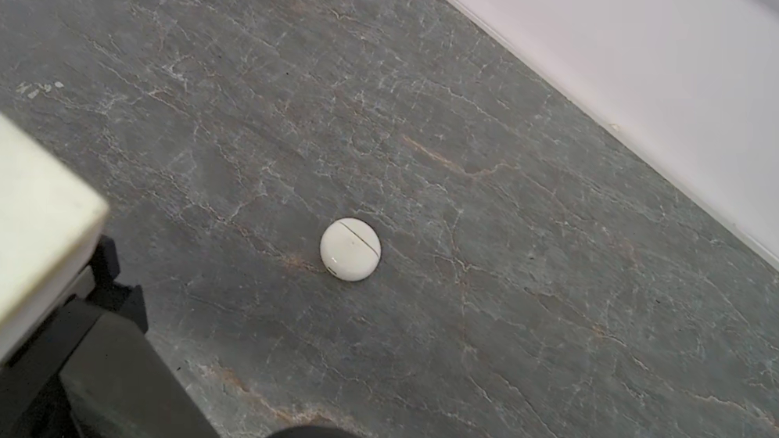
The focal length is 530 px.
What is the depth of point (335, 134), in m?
0.50
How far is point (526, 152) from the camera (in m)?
0.54
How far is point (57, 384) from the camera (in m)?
0.13
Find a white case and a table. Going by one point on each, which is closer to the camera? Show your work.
White case: pixel (351, 251), depth ≈ 42.5 cm
Table: pixel (627, 317), depth ≈ 47.0 cm
Depths: 42.5 < 47.0
Closer to the camera: white case
